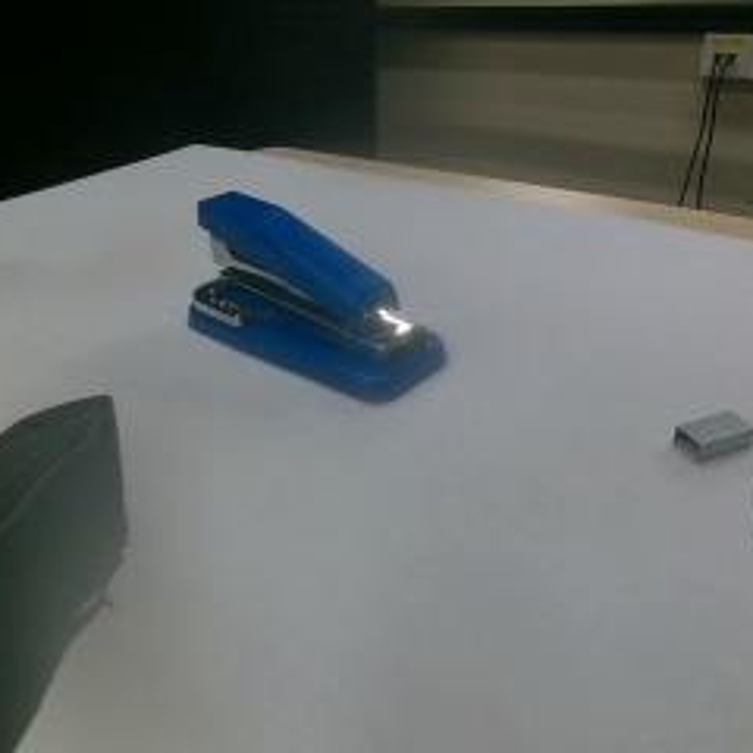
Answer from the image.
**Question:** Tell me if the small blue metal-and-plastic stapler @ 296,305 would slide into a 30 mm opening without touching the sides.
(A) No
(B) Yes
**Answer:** A

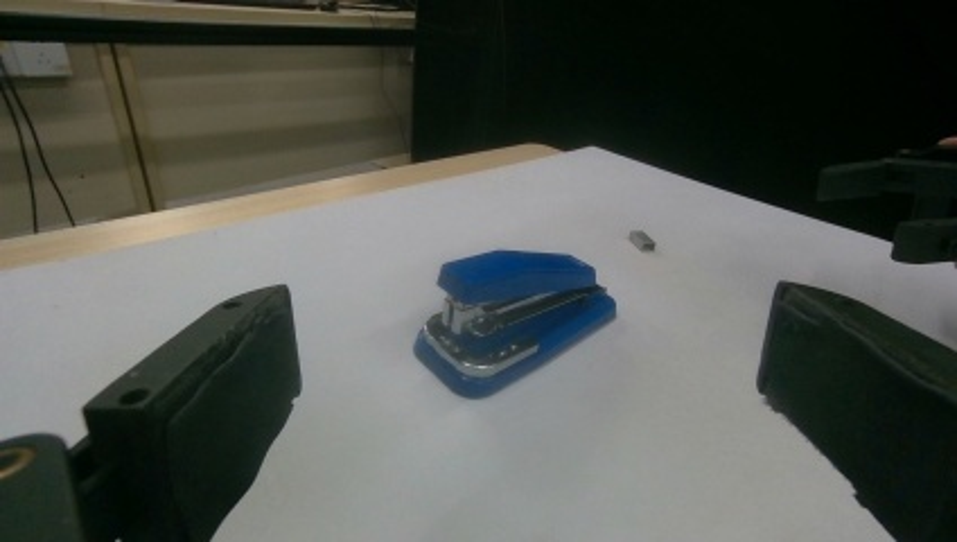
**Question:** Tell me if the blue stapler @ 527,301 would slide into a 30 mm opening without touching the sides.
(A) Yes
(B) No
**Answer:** B

